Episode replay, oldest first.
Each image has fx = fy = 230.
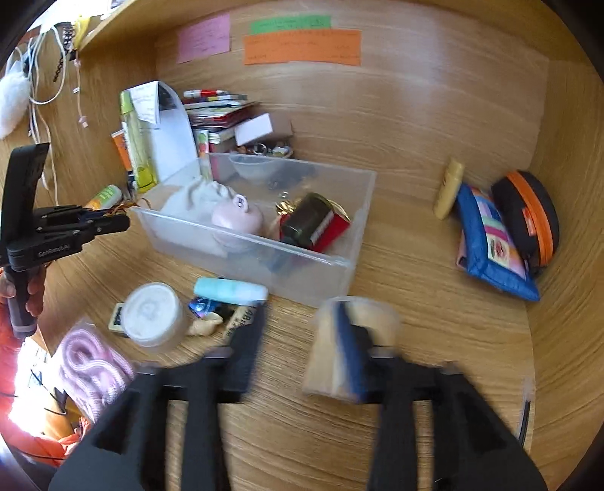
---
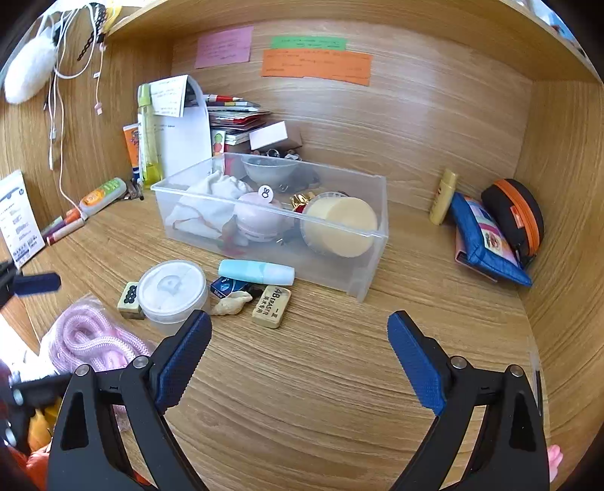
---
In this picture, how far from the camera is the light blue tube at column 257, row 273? about 20.9 centimeters
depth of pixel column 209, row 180 about 27.8 centimeters
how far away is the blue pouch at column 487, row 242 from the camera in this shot about 22.3 centimeters
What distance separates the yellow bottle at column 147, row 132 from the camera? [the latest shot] about 32.9 centimeters
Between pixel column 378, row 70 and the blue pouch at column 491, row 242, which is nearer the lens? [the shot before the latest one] the blue pouch at column 491, row 242
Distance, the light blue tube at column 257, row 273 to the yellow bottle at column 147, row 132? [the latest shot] about 36.4 centimeters
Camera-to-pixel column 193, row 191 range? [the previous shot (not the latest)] about 27.2 centimeters
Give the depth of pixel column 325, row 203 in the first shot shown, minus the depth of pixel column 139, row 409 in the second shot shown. 20.4 centimeters
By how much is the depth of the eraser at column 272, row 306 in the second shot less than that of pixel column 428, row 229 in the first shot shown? 11.6 centimeters
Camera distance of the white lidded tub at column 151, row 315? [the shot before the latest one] about 17.1 centimeters
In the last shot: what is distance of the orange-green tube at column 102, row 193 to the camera about 31.6 centimeters
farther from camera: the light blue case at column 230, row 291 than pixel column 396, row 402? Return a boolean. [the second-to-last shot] true
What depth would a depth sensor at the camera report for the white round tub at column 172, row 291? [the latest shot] about 16.9 centimeters
